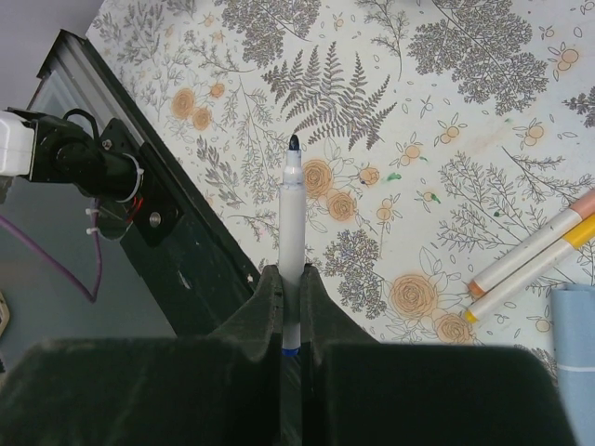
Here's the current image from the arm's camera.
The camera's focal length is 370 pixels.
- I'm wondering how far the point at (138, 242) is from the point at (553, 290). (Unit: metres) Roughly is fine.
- It's about 0.46 metres.
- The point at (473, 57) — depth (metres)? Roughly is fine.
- The camera is 0.31 metres from the point at (473, 57).
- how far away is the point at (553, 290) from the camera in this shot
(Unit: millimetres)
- About 265 millimetres from the camera.
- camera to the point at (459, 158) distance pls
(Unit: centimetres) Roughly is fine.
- 31 centimetres.
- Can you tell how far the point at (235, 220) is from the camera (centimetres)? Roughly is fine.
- The camera is 41 centimetres from the point at (235, 220).
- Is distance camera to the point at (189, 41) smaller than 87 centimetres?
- yes
